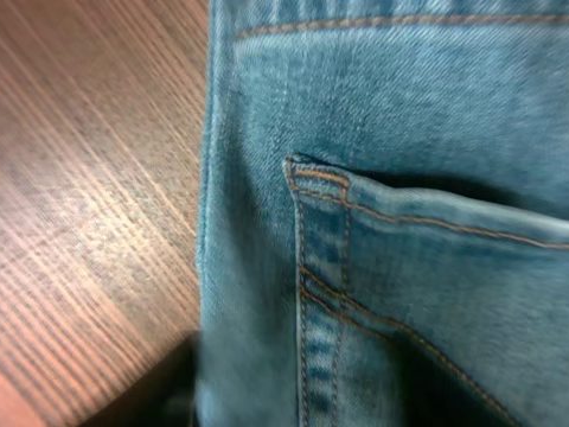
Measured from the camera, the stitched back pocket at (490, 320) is 12.0 cm away.
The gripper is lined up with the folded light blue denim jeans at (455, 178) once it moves 4.8 cm right and 3.1 cm up.
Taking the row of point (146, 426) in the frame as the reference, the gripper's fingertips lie above it.
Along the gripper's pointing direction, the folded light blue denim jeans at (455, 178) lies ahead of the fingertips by 3.8 cm.
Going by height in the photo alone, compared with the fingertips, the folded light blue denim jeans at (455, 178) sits higher.
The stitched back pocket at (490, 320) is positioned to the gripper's right.
